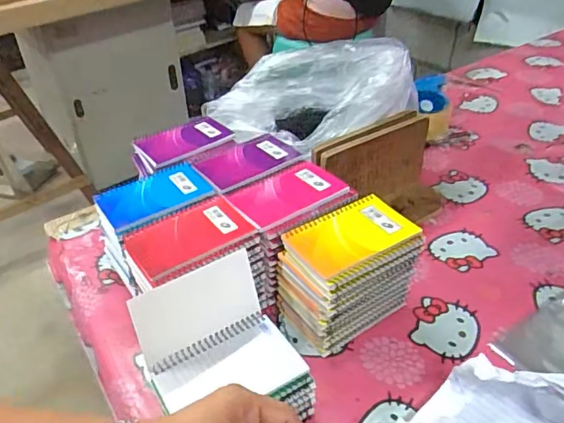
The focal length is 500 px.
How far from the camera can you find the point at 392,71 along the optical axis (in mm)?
708

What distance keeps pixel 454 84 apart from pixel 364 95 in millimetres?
441

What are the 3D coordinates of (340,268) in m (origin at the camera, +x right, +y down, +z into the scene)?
(0.059, 0.058, 0.513)

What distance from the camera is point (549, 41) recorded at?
1.226m

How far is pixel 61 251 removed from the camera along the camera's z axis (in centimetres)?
71.5

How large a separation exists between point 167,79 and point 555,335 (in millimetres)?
1736

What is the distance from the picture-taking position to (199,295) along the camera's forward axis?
1.630ft

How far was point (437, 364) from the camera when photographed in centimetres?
55.6

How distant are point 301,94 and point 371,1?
1019mm

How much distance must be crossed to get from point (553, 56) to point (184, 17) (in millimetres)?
1301

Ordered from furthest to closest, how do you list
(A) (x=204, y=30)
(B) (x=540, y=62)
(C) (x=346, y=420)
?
1. (A) (x=204, y=30)
2. (B) (x=540, y=62)
3. (C) (x=346, y=420)

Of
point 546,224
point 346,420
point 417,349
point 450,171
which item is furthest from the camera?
point 450,171

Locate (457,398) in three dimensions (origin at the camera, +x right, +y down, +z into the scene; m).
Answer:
(0.164, 0.175, 0.484)

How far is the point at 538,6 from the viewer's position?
1.694 m

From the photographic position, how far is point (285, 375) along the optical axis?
1.556 ft

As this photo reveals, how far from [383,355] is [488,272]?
0.639 ft

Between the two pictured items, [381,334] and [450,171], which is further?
[450,171]

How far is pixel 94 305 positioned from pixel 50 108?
4.789ft

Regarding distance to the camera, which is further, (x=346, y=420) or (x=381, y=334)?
(x=381, y=334)

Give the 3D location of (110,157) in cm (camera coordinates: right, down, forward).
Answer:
(-68.2, -21.6, 196.9)

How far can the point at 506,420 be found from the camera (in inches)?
19.15

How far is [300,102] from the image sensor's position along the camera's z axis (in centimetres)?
79.6

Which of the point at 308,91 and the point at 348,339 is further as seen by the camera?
the point at 308,91
